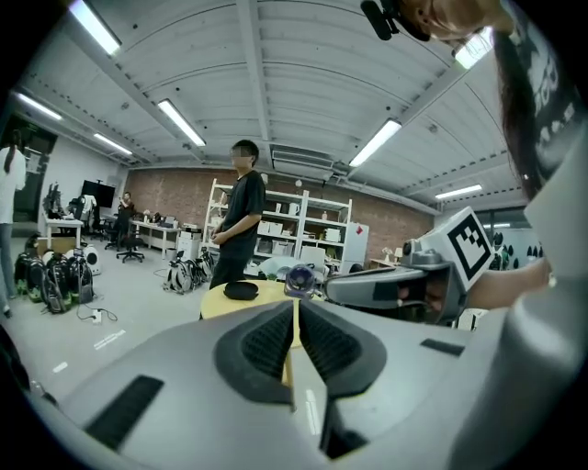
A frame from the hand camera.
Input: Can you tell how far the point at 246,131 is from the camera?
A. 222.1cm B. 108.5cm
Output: A. 222.1cm
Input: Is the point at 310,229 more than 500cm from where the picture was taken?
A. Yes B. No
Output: B. No
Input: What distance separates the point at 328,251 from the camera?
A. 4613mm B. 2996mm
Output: B. 2996mm
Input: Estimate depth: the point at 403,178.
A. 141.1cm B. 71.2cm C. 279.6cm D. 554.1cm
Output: C. 279.6cm
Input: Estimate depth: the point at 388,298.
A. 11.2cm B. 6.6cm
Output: A. 11.2cm
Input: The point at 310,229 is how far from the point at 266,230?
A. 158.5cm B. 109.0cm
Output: B. 109.0cm
